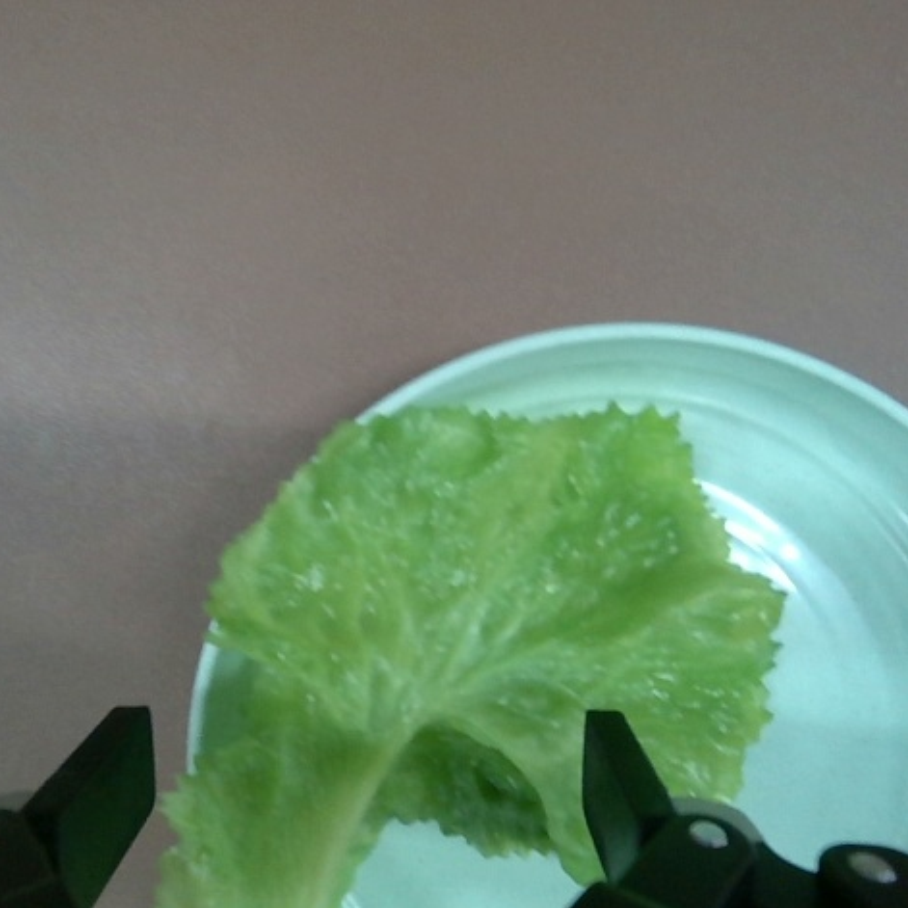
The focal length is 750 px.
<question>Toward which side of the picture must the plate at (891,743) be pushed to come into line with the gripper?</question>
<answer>left</answer>
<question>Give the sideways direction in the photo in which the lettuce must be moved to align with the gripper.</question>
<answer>left</answer>
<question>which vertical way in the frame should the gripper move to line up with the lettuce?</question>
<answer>up</answer>
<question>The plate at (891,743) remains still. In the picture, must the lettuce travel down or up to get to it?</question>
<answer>down</answer>
